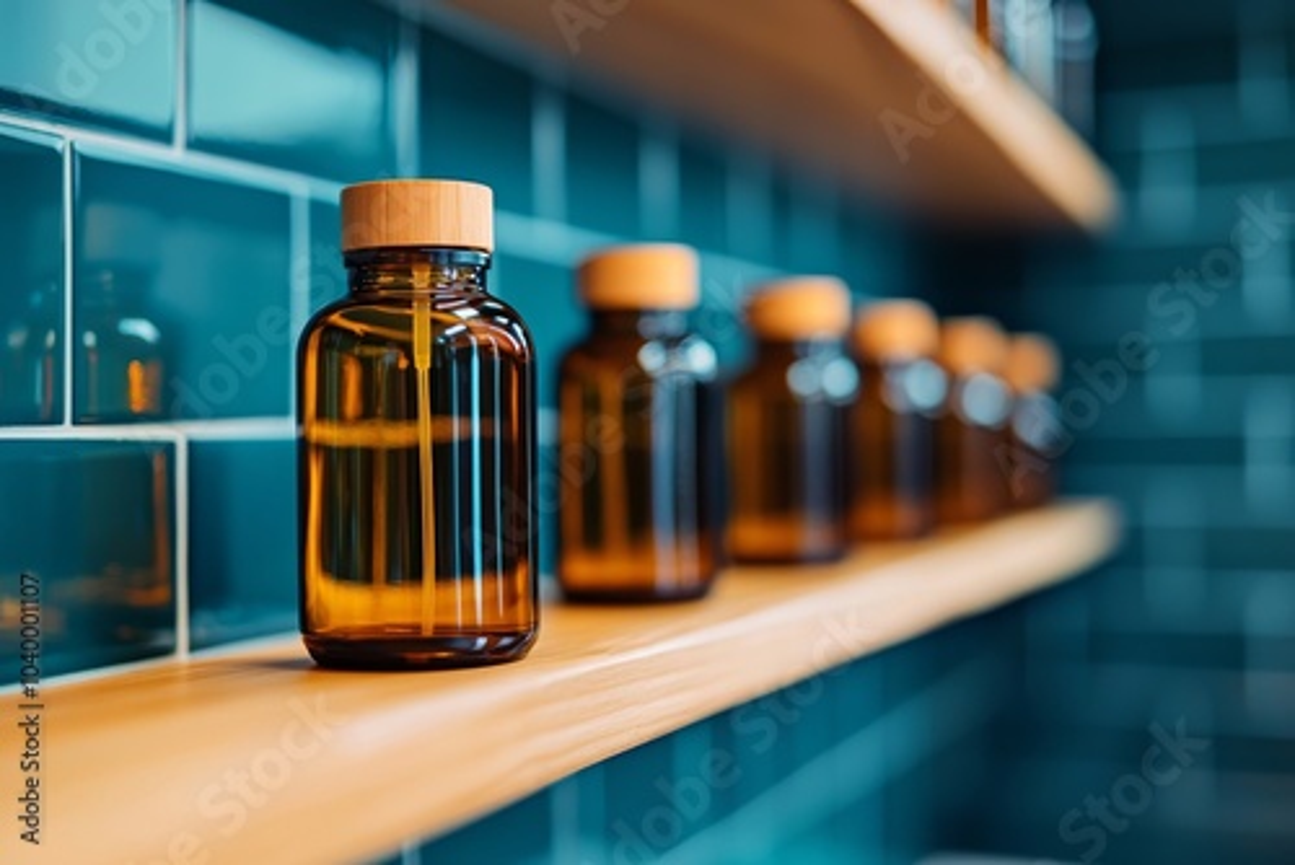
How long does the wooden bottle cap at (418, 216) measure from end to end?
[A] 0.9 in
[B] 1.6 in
[B]
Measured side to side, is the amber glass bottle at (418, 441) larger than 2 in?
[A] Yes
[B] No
[A]
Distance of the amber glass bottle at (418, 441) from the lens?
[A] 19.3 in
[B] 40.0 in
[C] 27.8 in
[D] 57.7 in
[C]
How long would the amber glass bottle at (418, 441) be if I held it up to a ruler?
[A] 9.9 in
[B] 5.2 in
[B]
